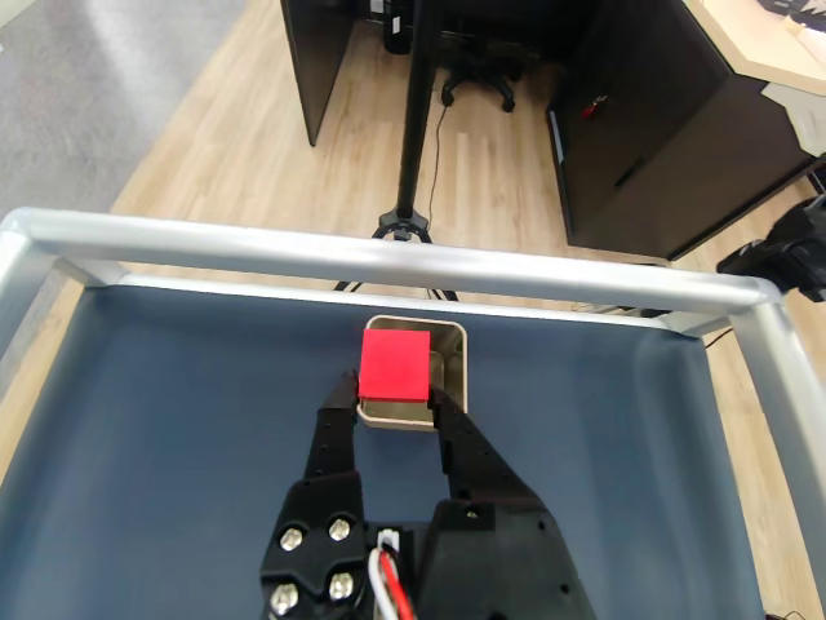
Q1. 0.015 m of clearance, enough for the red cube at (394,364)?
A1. no

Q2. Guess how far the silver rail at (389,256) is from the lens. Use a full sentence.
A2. The distance from the camera to the silver rail at (389,256) is 0.243 m.

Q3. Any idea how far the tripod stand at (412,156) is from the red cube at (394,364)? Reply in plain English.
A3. Straight-line distance, the tripod stand at (412,156) to the red cube at (394,364): 0.372 m.

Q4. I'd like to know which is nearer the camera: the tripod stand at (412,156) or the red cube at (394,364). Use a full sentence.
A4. Measured from the camera, the closer of the tripod stand at (412,156) and the red cube at (394,364) is the red cube.

